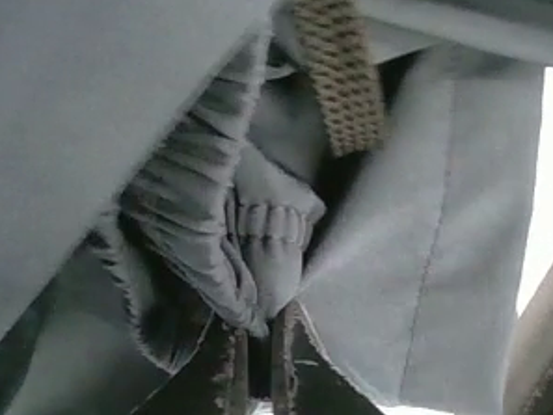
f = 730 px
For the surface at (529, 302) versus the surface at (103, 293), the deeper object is the surface at (529, 302).
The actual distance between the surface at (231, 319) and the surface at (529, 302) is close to 0.120 metres.
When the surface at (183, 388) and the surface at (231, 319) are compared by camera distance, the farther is the surface at (231, 319).
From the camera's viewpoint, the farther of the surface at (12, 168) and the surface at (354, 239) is the surface at (354, 239).
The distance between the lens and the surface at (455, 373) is 0.167 metres.
